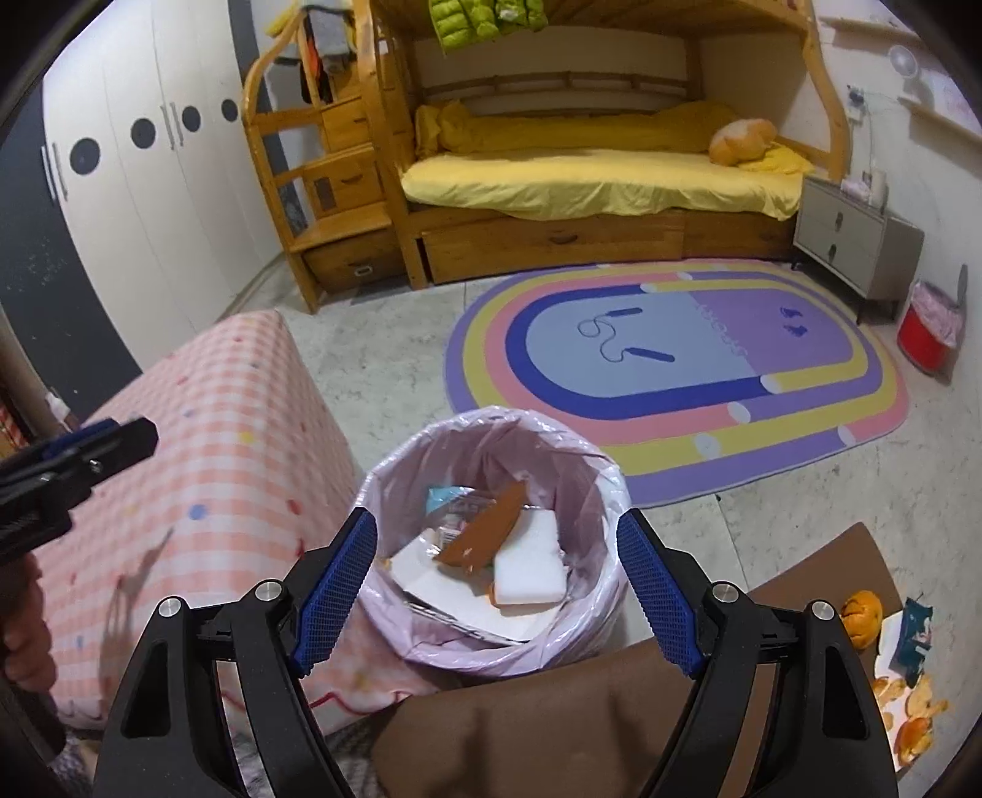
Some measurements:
> Can you estimate how wide the white foam block actually is (millimetres)? Return JSON.
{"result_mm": 72}
> Straight-line distance, the wooden bunk bed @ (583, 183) to the brown triangular scrap @ (484, 534) (millimetres)? Return JSON.
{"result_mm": 1095}
> Compute the depth of the oval rug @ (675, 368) in camera coordinates. I need it in millimetres. Return JSON.
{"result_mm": 824}
> Please compute the straight-line distance between the white foam block @ (530, 564) and the trash bin @ (393, 484). I need it in millimetres. Return JSON.
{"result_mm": 168}
> Identify whichever of the wooden bunk bed and the small blue wrapper lies farther from the camera. Return JSON.
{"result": "wooden bunk bed"}
